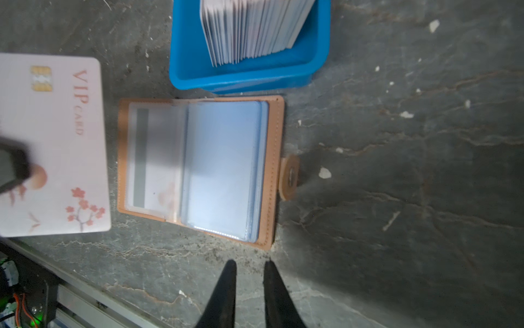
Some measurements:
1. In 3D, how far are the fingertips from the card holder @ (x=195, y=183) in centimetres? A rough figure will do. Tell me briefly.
roughly 9 cm
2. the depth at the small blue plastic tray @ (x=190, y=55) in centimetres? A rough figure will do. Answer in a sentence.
Its depth is about 13 cm.
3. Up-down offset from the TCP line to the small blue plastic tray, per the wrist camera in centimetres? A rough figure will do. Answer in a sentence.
Offset is 9 cm up.
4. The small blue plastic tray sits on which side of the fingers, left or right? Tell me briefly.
Should be left.
